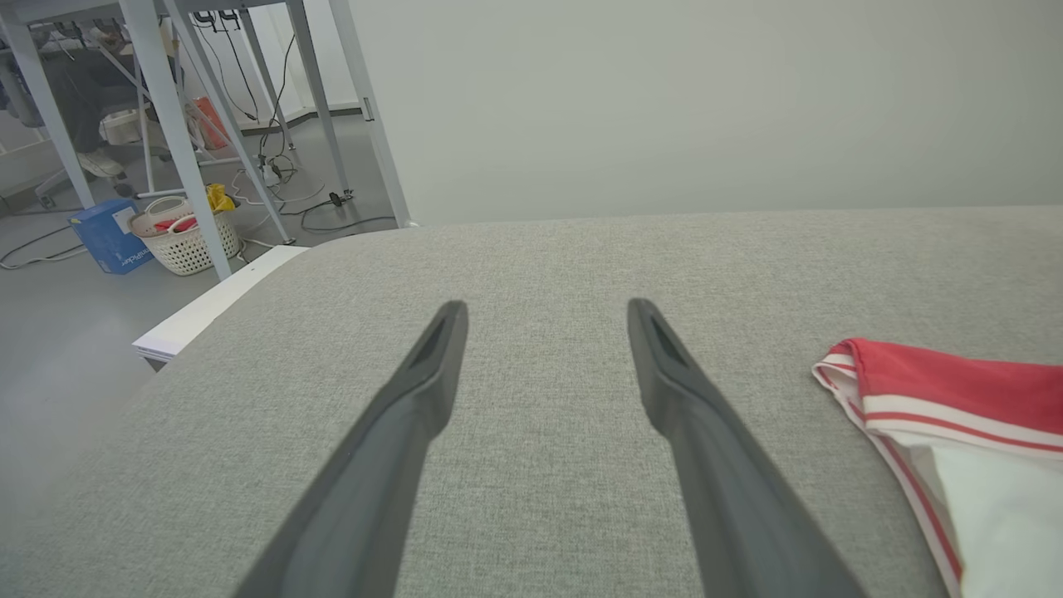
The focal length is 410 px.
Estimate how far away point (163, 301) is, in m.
1.153
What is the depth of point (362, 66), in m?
0.601
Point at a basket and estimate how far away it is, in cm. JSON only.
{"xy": [179, 245], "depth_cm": 117.5}
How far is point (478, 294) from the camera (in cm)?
32.2
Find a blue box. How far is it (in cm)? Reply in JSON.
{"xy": [108, 241], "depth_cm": 124.3}
